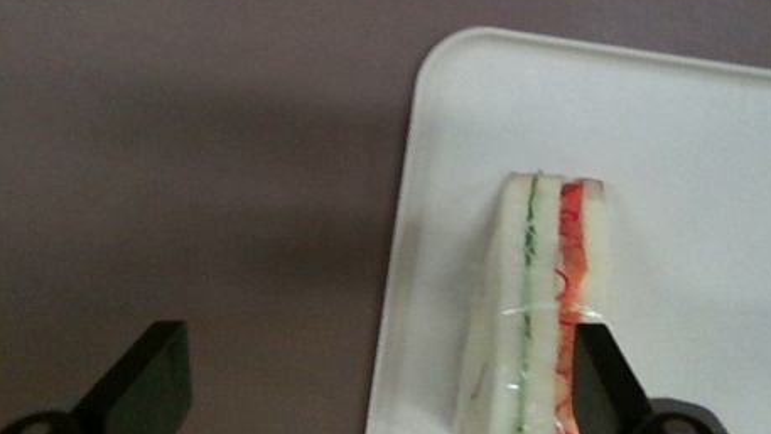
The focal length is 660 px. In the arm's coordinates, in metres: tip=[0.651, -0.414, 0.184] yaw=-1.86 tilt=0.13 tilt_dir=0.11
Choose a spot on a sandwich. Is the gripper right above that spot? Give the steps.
Sandwich: at (540, 333)
Going straight down, the gripper lands at: (427, 207)
Gap right in the image ≈ 0.052 m
Gap up in the image ≈ -0.045 m
Image right, in the arm's axes = (cos(yaw), sin(yaw)) = (cos(-1.86), sin(-1.86)) = (-0.285, -0.958)
Image up, in the arm's axes = (-sin(yaw), cos(yaw)) = (0.958, -0.285)
Move = gap right × image right + gap up × image up = 0.052 × (-0.285, -0.958) + (-0.045) × (0.958, -0.285) = (-0.058, -0.037) m
New position = tip + move = (0.651, -0.414) + (-0.058, -0.037) = (0.593, -0.451) m
Length of the move = √((-0.058)² + (-0.037)²) = 0.069 m
Lined up (within 0.02 m)? 0.069 ≥ 0.02, so no
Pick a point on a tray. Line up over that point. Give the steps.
Tray: at (770, 213)
Going straight down, the gripper lands at: (427, 207)
Gap right in the image ≈ 0.175 m
Gap up in the image ≈ -0.004 m
Image right, in the arm's axes = (cos(yaw), sin(yaw)) = (cos(-1.86), sin(-1.86)) = (-0.285, -0.958)
Image up, in the arm's axes = (-sin(yaw), cos(yaw)) = (0.958, -0.285)
Move = gap right × image right + gap up × image up = 0.175 × (-0.285, -0.958) + (-0.004) × (0.958, -0.285) = (-0.054, -0.167) m
New position = tip + move = (0.651, -0.414) + (-0.054, -0.167) = (0.597, -0.581) m
Length of the move = √((-0.054)² + (-0.167)²) = 0.176 m
Lined up already (within 0.02 m)? 0.176 ≥ 0.02, so no
